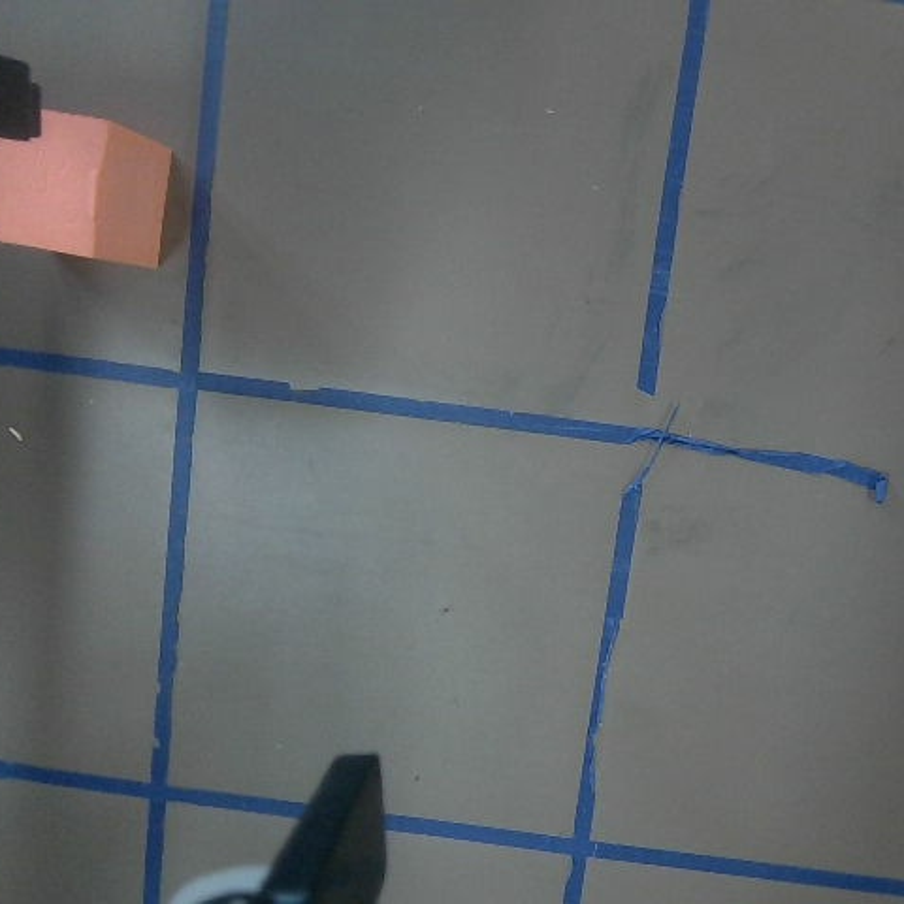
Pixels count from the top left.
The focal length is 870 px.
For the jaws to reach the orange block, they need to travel 24.0 centimeters to the left, 15.3 centimeters up and 25.1 centimeters forward.
